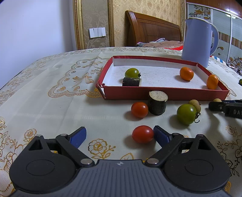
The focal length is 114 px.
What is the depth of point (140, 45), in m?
1.14
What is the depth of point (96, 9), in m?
0.76
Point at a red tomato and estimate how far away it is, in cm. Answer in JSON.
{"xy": [142, 134], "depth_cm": 13.3}
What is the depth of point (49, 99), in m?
0.23
